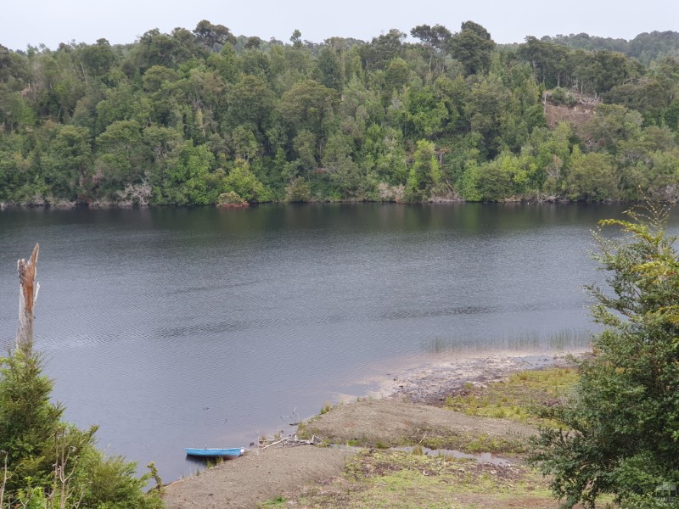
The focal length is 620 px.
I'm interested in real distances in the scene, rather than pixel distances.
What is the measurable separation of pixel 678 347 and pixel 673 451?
263 centimetres

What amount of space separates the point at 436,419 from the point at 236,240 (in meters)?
51.9

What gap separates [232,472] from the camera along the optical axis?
87.1 ft

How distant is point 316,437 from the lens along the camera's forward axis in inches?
1200

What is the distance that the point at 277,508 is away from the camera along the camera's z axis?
918 inches

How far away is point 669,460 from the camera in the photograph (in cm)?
1567

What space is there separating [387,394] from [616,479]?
2080 cm

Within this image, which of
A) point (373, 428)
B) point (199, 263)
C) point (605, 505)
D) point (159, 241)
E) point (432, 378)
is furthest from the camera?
point (159, 241)

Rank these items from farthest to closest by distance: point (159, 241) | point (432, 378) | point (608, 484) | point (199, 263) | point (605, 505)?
point (159, 241)
point (199, 263)
point (432, 378)
point (605, 505)
point (608, 484)

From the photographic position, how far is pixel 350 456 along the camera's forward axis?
28.0m

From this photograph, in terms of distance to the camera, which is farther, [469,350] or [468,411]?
[469,350]

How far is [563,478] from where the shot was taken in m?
17.6

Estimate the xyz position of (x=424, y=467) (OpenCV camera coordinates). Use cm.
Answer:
(366, 912, 2670)

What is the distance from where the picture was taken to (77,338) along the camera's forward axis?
44.8m

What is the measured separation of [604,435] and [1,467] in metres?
16.5

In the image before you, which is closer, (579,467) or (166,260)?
(579,467)

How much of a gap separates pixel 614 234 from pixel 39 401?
72.7 m

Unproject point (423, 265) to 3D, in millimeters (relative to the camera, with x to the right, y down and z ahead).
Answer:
(8699, 1192, 64750)

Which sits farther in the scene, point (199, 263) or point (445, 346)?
point (199, 263)

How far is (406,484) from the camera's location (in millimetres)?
24453

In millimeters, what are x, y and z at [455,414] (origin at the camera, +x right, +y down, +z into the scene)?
(6051, 8356, 32500)

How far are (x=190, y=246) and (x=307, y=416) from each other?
151ft

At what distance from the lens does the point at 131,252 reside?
72.9 metres
